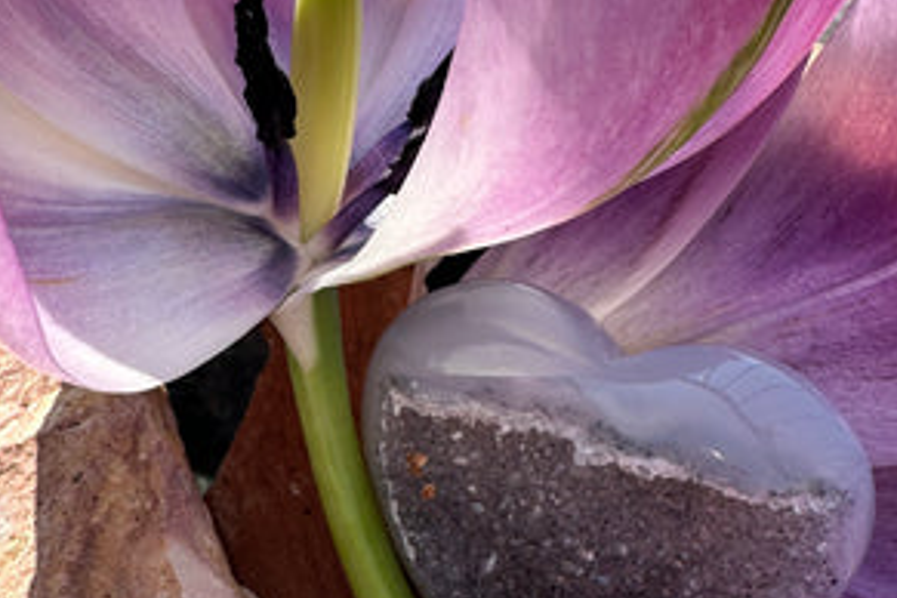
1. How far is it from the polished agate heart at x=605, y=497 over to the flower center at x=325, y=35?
Just about 4.7 centimetres.
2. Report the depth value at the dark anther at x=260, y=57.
27.9 centimetres.
